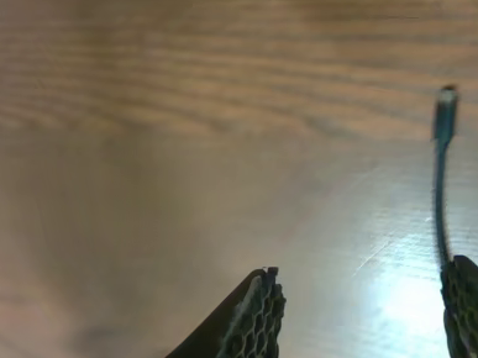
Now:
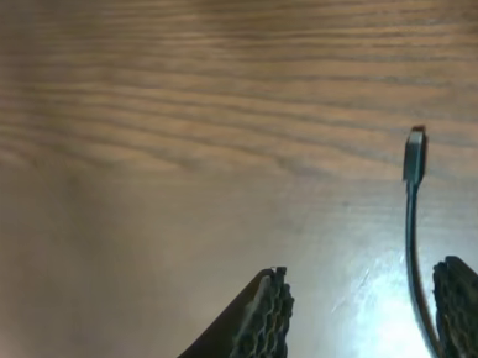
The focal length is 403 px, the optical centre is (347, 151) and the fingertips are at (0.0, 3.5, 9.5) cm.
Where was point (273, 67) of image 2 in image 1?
[306, 27]
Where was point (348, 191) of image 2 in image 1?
[377, 152]
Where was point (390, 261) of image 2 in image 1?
[417, 220]
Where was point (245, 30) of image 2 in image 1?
out of view
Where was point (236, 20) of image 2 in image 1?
out of view
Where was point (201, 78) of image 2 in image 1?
[235, 40]
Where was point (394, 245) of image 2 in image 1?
[421, 205]
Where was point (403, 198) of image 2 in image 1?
[431, 158]
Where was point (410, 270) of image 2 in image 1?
[437, 231]
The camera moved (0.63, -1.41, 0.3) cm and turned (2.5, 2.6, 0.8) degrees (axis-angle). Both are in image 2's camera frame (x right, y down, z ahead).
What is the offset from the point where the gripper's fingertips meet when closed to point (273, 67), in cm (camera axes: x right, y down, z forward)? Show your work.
In image 1: (306, 27)
Lens distortion: small
With the camera's turn undone = (306, 27) rotated by (-2.5, -2.6, -0.8) degrees = (286, 46)
Parallax in y = 46 − 67 = -21 px
Pixels from centre = 46 − 151 = -105 px
Depth = (focal length × move down − pixels from centre × move ahead) / parallax = (403 × (-1.41) − (-105) × 0.3) / (-21) = (-568.23 − (-31.5)) / (-21) = -536.73 / (-21) = 25.6 cm
Right of the camera = (x − centre x) × depth / focal length = (273 − 347) × 25.6 / 403 = -4.7 cm
Down from the camera = (y − centre y) × depth / focal length = (67 − 151) × 25.6 / 403 = -5.3 cm
Offset = (right, down, depth) − fingertips = (-4.7, -5.3, 25.6) − (0.0, 3.5, 9.5) = (-4.7, -8.8, 16.1) cm
Is that point where the fingertips would close? no
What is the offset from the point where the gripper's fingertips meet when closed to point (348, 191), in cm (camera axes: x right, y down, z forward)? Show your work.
In image 1: (377, 152)
Lens distortion: small
With the camera's turn undone = (377, 152) rotated by (-2.5, -2.6, -0.8) degrees = (359, 169)
Parallax in y = 169 − 191 = -22 px
Pixels from centre = 169 − 151 = 18 px
Depth = (focal length × move down − pixels from centre × move ahead) / parallax = (403 × (-1.41) − 18 × 0.3) / (-22) = (-568.23 − 5.4) / (-22) = -573.63 / (-22) = 26.1 cm
Right of the camera = (x − centre x) × depth / focal length = (348 − 347) × 26.1 / 403 = 0.1 cm
Down from the camera = (y − centre y) × depth / focal length = (191 − 151) × 26.1 / 403 = 2.6 cm
Offset = (right, down, depth) − fingertips = (0.1, 2.6, 26.1) − (0.0, 3.5, 9.5) = (0.1, -0.9, 16.6) cm
Is that point where the fingertips would close? no
